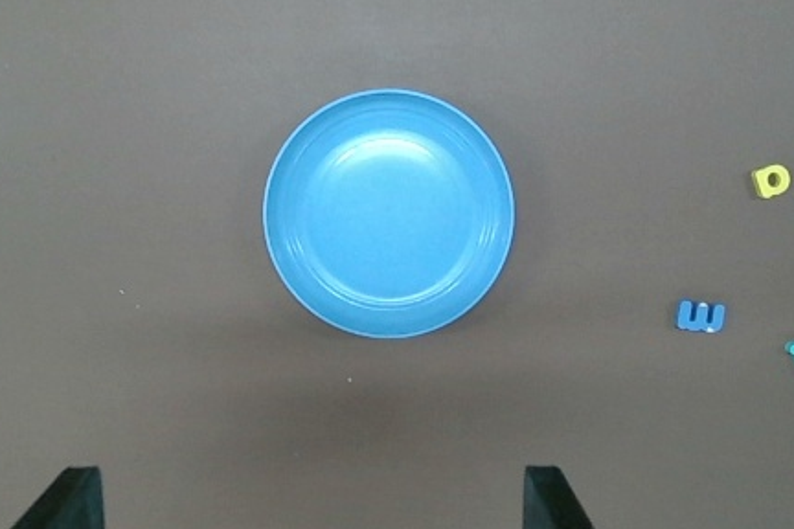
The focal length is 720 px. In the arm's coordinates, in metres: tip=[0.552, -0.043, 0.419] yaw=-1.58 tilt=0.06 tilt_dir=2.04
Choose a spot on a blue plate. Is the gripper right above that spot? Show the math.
Blue plate: pixel (392, 213)
Going straight down, the gripper lands at: (376, 230)
Offset right in the picture ≈ 0.013 m
Offset up in the picture ≈ 0.013 m
Picture right, in the arm's axes = (cos(yaw), sin(yaw)) = (cos(-1.58), sin(-1.58)) = (-0.009, -1.000)
Picture up, in the arm's axes = (-sin(yaw), cos(yaw)) = (1.000, -0.009)
Move = offset right × picture right + offset up × picture up = 0.013 × (-0.009, -1.000) + 0.013 × (1.000, -0.009) = (0.013, -0.013) m
New position = tip + move = (0.552, -0.043) + (0.013, -0.013) = (0.565, -0.056) m
Length of the move = √(0.013² + (-0.013)²) = 0.018 m
Lined up (within 0.02 m)? 0.018 < 0.02, so yes
